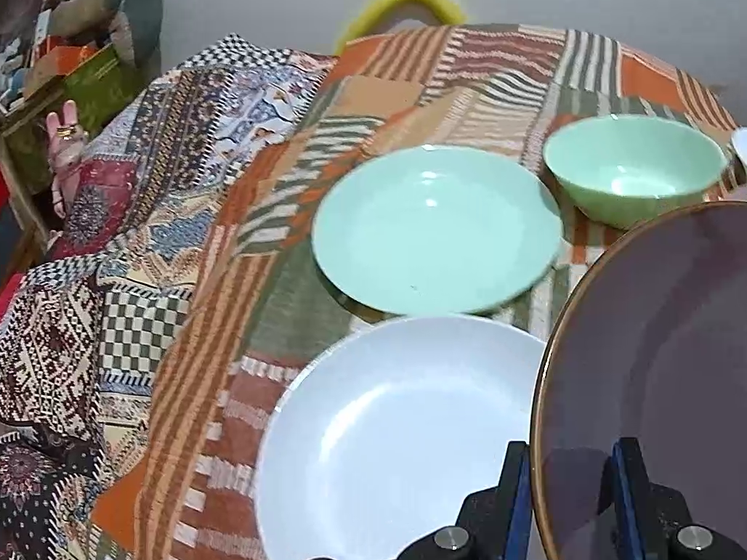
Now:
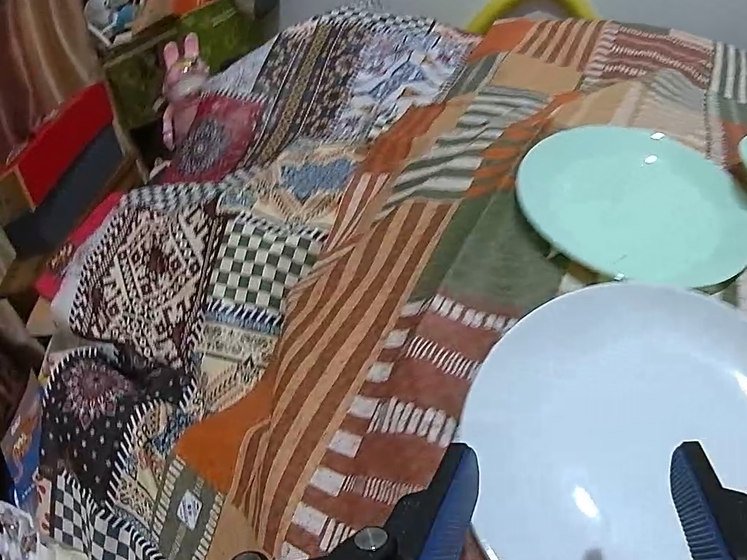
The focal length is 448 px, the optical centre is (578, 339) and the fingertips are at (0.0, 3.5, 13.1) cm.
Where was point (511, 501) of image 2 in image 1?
[299, 544]
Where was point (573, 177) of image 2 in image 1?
[372, 211]
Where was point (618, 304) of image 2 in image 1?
[391, 346]
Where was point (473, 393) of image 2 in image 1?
[263, 449]
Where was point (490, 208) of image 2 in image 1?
[294, 258]
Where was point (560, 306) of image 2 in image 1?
[333, 358]
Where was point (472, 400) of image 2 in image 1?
[262, 455]
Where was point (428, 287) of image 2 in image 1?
[245, 346]
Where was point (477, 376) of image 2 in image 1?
[268, 432]
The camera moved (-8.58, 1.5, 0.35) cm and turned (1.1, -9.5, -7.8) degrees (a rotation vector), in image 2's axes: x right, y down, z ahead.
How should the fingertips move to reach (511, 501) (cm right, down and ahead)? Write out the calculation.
Same point in image 1: (299, 544)
Lens distortion: too large to triangulate
Depth ≈ 18.1 cm
Right of the camera ≈ -2.9 cm
Down from the camera ≈ 6.9 cm
From the fingertips = (right, down, depth) - fingertips = (-2.9, 6.9, 18.1) - (0.0, 3.5, 13.1) = (-2.9, 3.4, 5.0) cm
Is that point where the fingertips would close? no
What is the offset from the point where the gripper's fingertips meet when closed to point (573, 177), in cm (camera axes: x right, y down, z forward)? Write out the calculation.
Same point in image 1: (372, 211)
Lens distortion: too large to triangulate
Depth ≈ 32.8 cm
Right of the camera ≈ -0.4 cm
Down from the camera ≈ -12.4 cm
From the fingertips = (right, down, depth) - fingertips = (-0.4, -12.4, 32.8) - (0.0, 3.5, 13.1) = (-0.4, -15.9, 19.7) cm
Is that point where the fingertips would close? no
